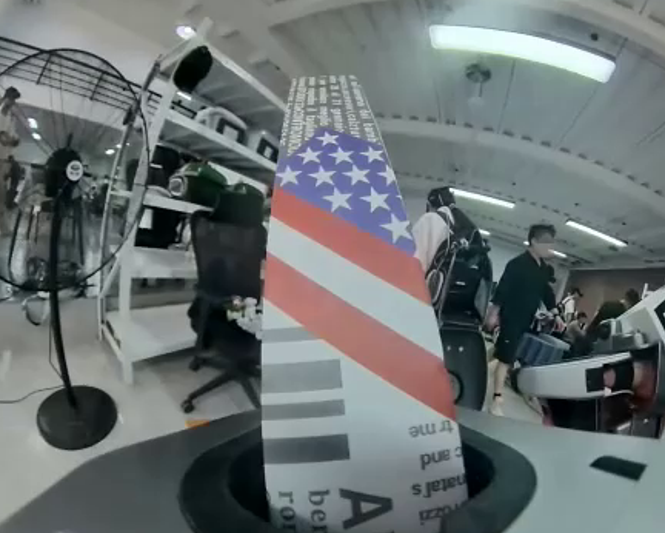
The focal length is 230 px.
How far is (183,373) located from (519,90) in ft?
11.631

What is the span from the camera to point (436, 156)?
347.1 cm

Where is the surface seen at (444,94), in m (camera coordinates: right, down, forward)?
(1.152, -1.886, 2.035)

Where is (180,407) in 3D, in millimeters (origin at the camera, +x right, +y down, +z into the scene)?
(-825, 730, 1008)

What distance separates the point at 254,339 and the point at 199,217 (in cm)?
71.3

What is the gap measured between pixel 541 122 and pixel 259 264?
3.067 metres

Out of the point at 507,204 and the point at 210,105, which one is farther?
the point at 507,204

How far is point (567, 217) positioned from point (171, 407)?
240.79 inches

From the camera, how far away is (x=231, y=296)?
4.372ft

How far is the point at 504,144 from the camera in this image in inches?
87.09

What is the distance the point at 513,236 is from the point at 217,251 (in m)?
6.422

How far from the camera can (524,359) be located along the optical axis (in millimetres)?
1886

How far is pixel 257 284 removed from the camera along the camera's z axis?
1491 mm

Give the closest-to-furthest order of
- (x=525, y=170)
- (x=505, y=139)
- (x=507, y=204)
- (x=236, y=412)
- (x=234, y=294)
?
(x=236, y=412) < (x=234, y=294) < (x=505, y=139) < (x=525, y=170) < (x=507, y=204)

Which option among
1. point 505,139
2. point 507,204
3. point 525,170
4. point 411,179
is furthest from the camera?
point 411,179

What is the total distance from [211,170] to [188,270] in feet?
2.056

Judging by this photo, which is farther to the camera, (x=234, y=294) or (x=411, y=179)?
(x=411, y=179)

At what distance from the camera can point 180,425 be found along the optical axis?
2.938 ft

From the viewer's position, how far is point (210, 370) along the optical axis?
1.394 metres

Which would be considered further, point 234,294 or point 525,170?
point 525,170

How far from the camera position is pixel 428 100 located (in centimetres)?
222.7

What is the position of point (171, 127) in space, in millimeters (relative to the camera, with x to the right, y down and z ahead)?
(-887, -764, 1056)

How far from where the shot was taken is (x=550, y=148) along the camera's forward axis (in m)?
1.939
